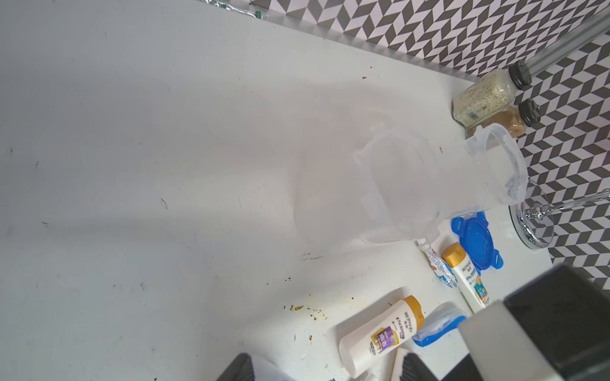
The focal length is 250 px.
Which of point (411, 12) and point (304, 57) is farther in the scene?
point (411, 12)

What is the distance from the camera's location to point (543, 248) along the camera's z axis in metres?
0.502

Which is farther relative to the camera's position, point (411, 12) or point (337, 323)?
point (411, 12)

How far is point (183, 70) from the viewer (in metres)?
0.283

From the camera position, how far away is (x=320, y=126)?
13.62 inches

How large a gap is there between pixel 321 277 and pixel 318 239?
41 millimetres

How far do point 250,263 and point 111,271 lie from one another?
0.112m

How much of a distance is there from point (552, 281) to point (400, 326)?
23.0cm

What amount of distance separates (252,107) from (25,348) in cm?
26.9

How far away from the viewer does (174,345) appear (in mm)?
203

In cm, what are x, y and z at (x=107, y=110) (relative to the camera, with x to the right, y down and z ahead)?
(-17.6, -6.5, 23.8)

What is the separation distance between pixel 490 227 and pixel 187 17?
56.9cm

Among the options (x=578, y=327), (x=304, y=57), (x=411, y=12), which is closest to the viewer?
(x=578, y=327)

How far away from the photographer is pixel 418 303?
0.989 ft

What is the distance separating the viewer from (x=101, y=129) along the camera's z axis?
0.232 metres

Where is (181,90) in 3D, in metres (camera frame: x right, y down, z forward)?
(-0.127, -0.095, 0.276)

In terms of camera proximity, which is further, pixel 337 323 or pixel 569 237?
pixel 569 237

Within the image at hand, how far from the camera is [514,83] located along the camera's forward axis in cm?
42.7

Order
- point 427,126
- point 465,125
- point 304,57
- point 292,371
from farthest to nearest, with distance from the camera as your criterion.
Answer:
1. point 465,125
2. point 427,126
3. point 304,57
4. point 292,371

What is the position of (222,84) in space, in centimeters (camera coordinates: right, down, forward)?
(-9.2, -11.0, 29.9)

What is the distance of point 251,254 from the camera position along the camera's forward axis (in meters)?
0.253

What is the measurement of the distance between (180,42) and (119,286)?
240 millimetres

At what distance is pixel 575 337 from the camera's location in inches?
2.68
